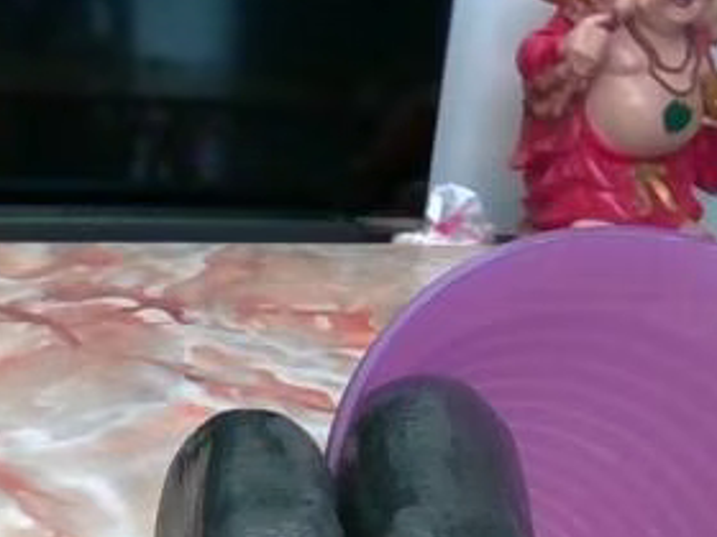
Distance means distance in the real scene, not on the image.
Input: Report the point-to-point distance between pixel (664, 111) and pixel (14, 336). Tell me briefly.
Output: 971 mm or so.
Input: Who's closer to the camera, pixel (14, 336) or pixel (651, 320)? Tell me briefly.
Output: Pixel (651, 320) is the nearer one.
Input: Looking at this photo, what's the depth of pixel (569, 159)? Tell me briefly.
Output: It's about 1366 mm away.
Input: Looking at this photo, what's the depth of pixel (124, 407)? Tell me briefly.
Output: Depth: 533 mm.
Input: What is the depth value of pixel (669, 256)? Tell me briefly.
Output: 127 mm or so.
